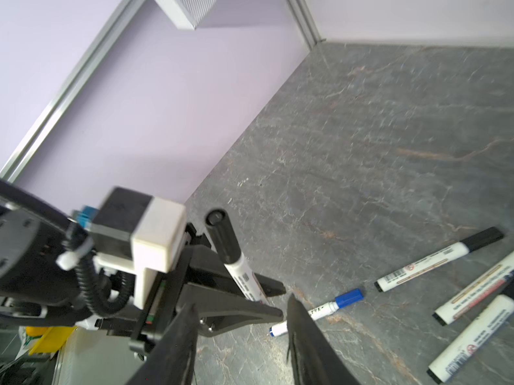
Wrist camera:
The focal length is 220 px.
- Wiping the photo from its left edge toward its right edge, which gets reached sooner, the blue-capped pen at (350, 297) or the black pen cap at (220, 229)?
- the black pen cap
- Using a depth slice that isolates whichever of the blue-capped pen at (350, 297) and the black pen cap at (220, 229) is nearer, would the slice contain the black pen cap at (220, 229)?
- yes
- Wiping the photo from its right edge toward its left edge, which gets reached sooner, the blue-capped pen at (350, 297) or the black pen cap at (220, 229)?
- the blue-capped pen
- Which of the blue-capped pen at (350, 297) or the black pen cap at (220, 229) would a ball rolled straight from the camera at constant speed hit first, if aimed at each in turn?
- the black pen cap
